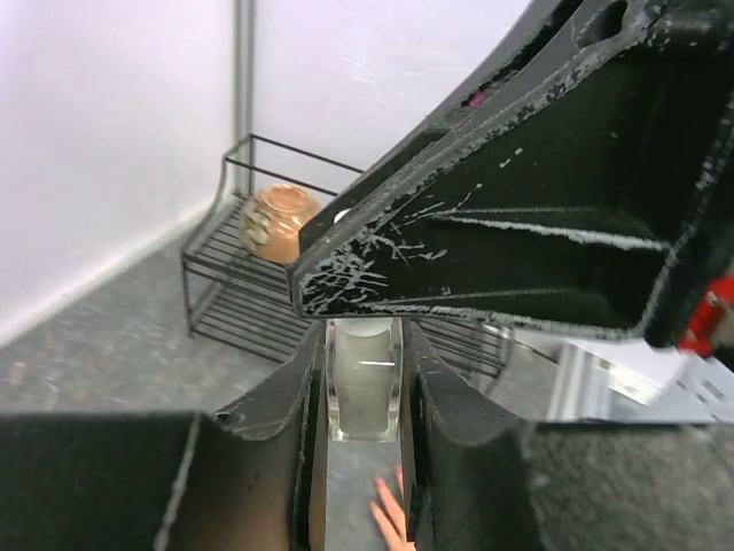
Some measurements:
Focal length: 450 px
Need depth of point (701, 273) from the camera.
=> 85 millimeters
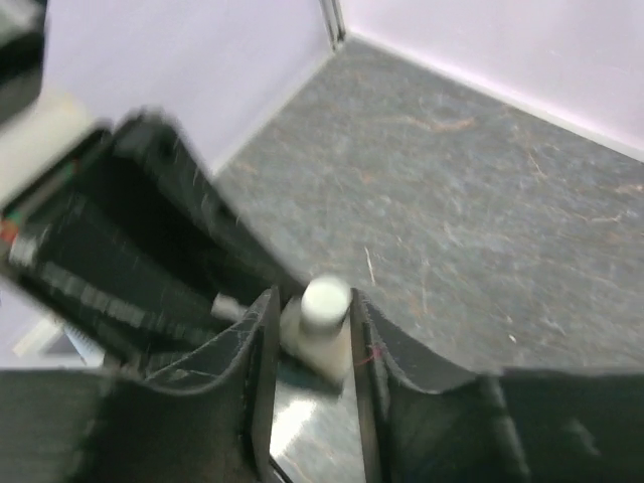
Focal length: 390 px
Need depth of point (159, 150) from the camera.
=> 140 millimeters
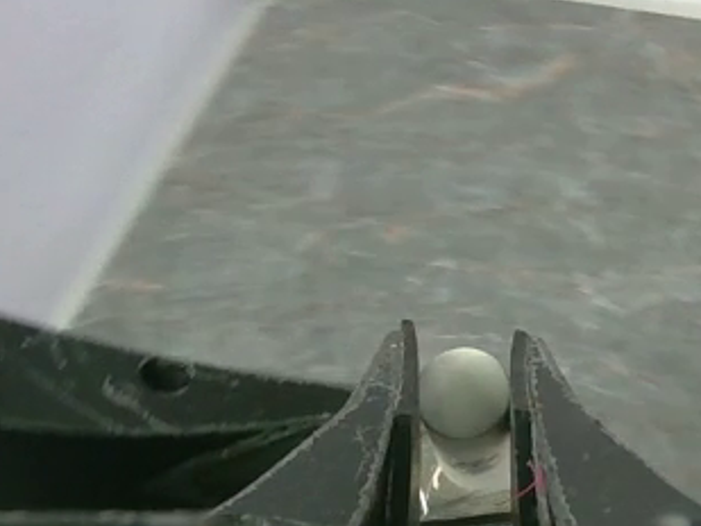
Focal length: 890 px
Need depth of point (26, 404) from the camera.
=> 157 millimeters
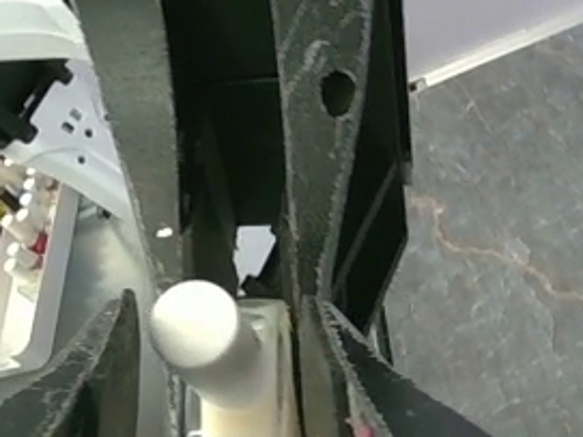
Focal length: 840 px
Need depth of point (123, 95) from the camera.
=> 181 millimeters
